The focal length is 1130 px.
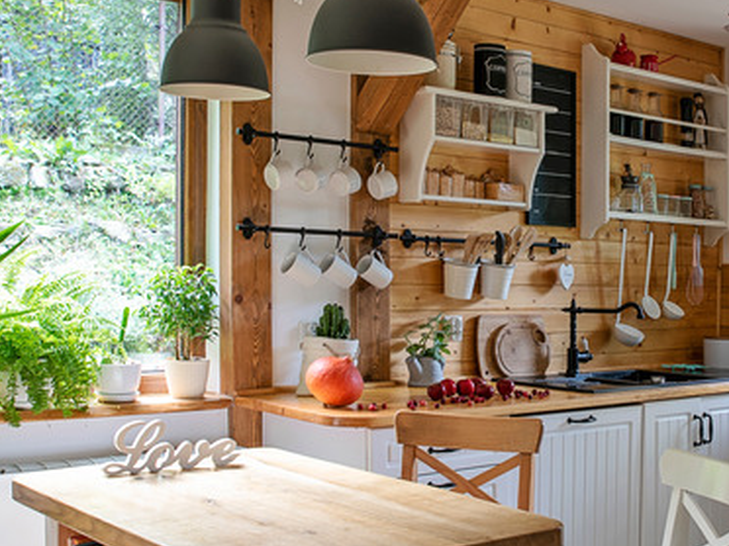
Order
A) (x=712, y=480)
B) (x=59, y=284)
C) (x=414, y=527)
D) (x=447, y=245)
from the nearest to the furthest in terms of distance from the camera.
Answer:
(x=414, y=527), (x=712, y=480), (x=59, y=284), (x=447, y=245)

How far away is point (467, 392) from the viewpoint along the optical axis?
11.8 feet

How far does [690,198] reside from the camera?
506 cm

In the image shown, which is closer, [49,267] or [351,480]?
[351,480]

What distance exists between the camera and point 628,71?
4661 mm

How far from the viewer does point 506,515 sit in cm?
198

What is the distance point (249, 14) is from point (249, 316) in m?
0.98

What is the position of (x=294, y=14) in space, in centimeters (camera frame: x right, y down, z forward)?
(-23, -87, 384)

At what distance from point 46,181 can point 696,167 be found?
305 cm

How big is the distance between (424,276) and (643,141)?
124 centimetres

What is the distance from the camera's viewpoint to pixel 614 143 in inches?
185

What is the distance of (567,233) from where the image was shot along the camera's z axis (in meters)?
4.69

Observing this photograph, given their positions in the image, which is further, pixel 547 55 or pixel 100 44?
pixel 547 55

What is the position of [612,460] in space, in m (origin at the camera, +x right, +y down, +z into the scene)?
(0.86, 0.66, 3.84)

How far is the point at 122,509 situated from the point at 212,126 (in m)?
1.94

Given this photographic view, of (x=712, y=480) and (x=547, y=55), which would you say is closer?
(x=712, y=480)

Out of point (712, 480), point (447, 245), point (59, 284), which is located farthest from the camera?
point (447, 245)

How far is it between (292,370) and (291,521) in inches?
75.4

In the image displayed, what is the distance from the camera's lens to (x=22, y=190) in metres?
3.50

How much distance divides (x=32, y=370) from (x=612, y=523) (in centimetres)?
197

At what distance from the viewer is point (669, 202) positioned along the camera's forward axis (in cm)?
494

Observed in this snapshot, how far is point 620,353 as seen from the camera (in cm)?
488

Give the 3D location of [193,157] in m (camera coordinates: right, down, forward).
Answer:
(-0.56, -0.38, 3.82)
